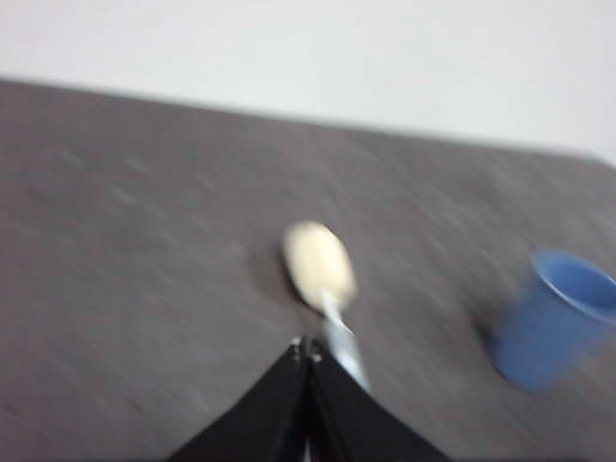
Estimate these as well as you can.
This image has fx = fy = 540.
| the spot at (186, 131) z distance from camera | 73.6 cm |
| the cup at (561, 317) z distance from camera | 44.0 cm |
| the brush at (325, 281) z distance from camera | 49.3 cm |
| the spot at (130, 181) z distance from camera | 59.6 cm |
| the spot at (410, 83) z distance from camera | 87.3 cm |
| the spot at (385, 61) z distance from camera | 83.9 cm |
